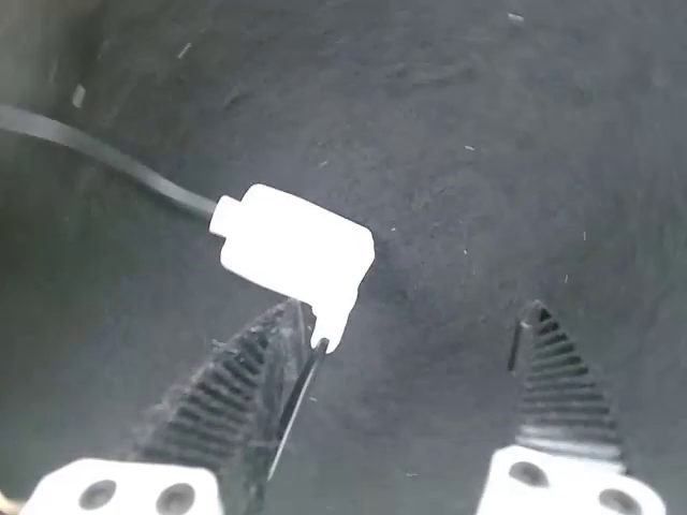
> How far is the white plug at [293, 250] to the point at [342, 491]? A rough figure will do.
About 0.12 metres.
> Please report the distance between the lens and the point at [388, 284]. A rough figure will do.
About 0.19 metres.
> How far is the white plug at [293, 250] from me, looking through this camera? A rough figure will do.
About 0.16 metres.
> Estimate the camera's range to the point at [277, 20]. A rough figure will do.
About 0.16 metres.
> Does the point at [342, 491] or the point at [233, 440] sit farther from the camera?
The point at [342, 491].
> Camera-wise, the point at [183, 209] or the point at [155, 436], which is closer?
The point at [155, 436].
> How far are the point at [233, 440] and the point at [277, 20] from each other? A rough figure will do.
About 0.13 metres.
